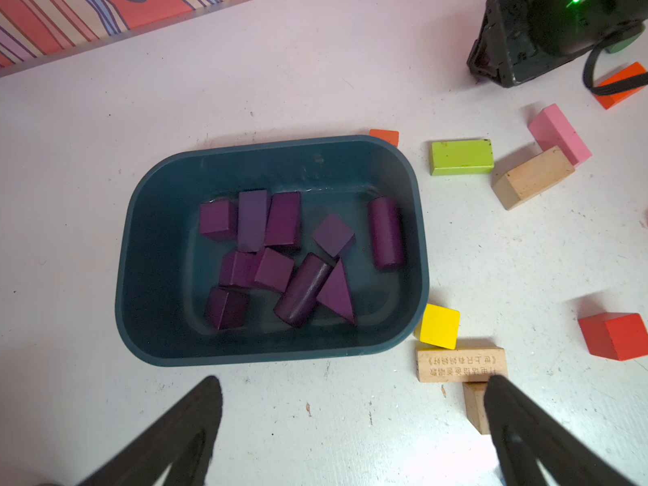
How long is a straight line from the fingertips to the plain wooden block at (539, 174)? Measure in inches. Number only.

10.0

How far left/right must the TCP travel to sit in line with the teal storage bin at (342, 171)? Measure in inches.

left by 0.4

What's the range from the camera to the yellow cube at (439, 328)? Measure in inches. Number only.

8.9

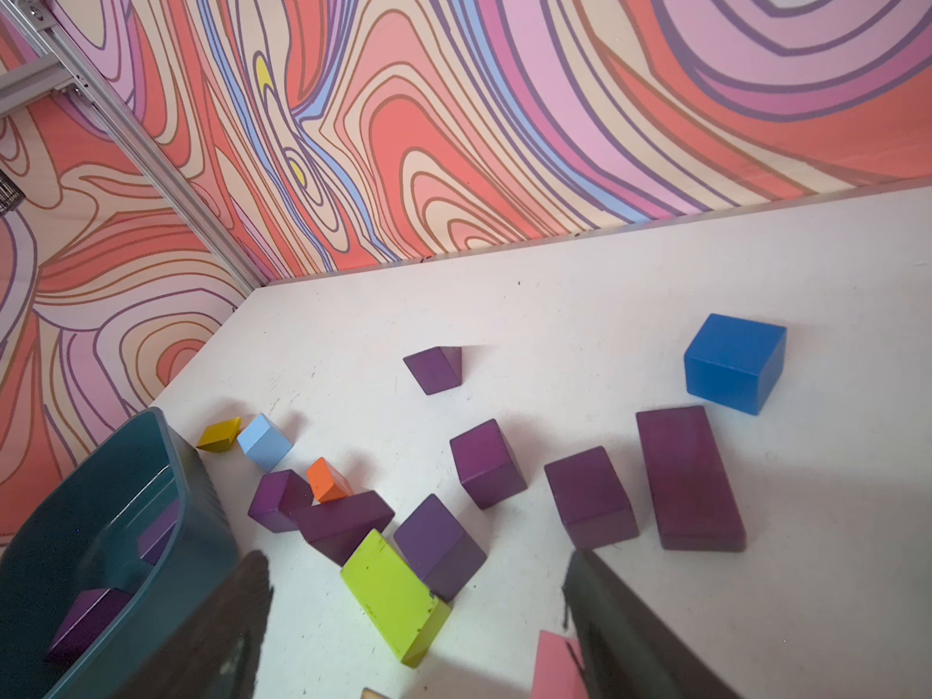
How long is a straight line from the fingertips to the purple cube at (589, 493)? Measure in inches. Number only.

4.4

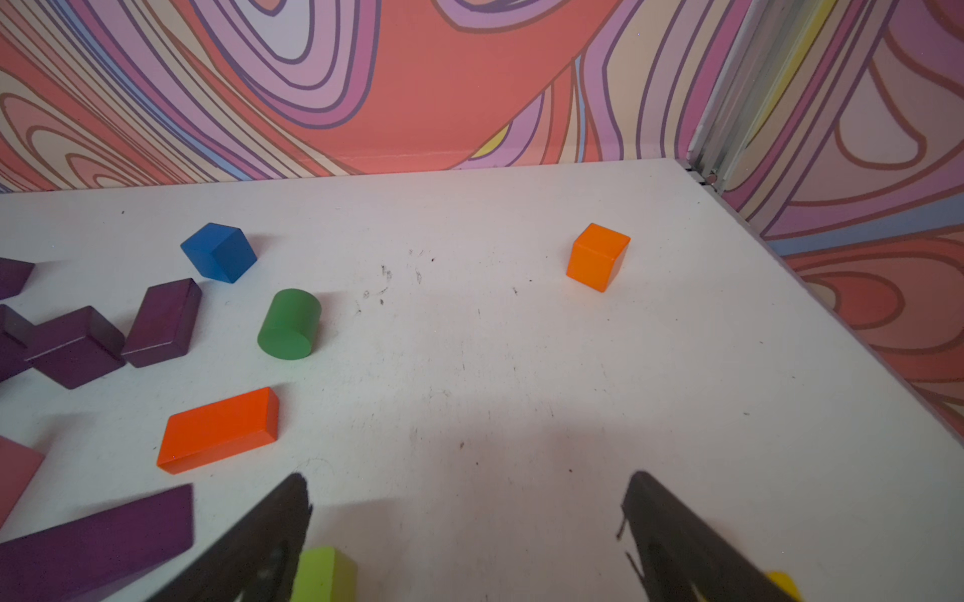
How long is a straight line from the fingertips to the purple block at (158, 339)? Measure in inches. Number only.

8.9

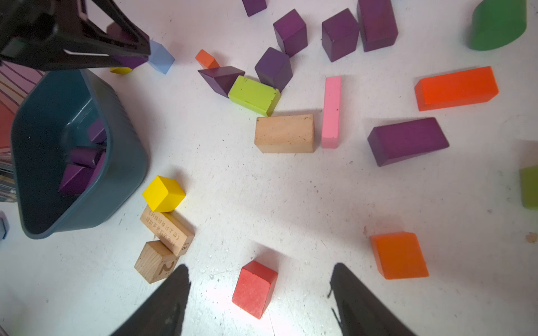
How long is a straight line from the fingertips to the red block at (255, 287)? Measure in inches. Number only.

3.6

